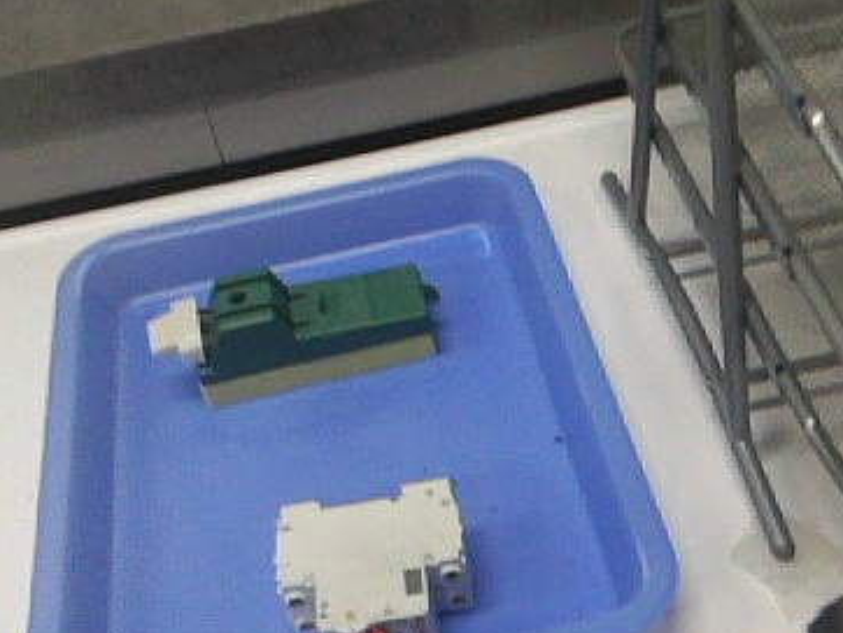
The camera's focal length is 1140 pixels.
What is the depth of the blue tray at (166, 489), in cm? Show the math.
True span: about 25.8 cm
Edge pixels: (40, 514), (609, 388)
Span in pixels = sqrt((609 - 40)^2 + (514 - 388)^2) = 583 px
Distance = focal length * true span / span in pixels = 1140 * 25.8 / 583 = 50.4 cm
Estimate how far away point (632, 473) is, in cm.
47.7
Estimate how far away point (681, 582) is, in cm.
47.7
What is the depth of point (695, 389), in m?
0.549
